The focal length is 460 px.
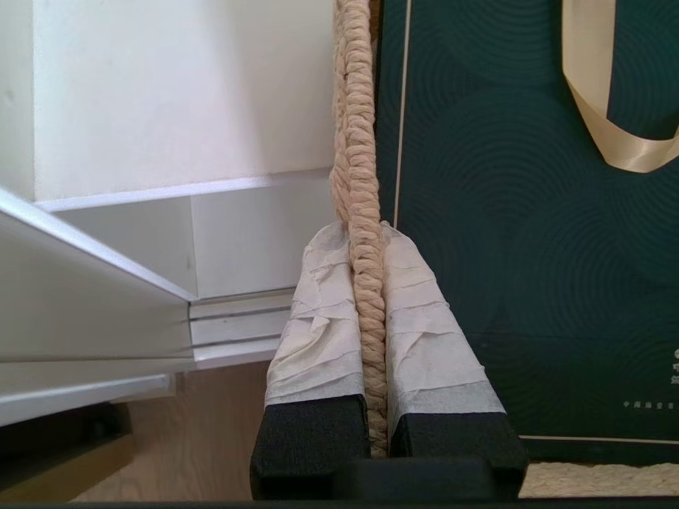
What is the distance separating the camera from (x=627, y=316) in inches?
8.16

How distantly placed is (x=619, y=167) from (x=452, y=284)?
0.088 meters

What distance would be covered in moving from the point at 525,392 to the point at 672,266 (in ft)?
0.282

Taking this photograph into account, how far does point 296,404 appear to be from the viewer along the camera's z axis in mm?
86

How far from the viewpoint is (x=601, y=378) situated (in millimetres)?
206

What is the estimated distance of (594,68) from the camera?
192mm

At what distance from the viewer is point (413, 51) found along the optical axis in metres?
0.187

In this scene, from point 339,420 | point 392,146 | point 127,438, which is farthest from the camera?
point 127,438

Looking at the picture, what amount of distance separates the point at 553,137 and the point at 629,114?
36mm

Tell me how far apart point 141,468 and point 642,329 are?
0.752m

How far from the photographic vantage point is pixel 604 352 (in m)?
0.206

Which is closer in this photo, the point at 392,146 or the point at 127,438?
the point at 392,146

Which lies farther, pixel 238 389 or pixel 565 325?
pixel 238 389

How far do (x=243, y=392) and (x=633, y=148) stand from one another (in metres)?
0.684

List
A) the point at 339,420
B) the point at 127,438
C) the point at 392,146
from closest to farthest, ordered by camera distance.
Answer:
the point at 339,420
the point at 392,146
the point at 127,438

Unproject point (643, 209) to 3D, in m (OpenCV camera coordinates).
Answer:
(0.131, -0.019, 0.206)

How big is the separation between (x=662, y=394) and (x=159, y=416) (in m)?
0.716

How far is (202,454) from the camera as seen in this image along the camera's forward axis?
72.8 cm

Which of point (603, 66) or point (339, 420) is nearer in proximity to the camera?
point (339, 420)

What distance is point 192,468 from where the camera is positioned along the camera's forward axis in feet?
2.370

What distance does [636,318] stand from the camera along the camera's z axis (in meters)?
0.208

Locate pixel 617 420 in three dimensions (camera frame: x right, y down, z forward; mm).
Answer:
(123, 74, 208)

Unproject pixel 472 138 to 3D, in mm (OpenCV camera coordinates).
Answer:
(54, -47, 192)
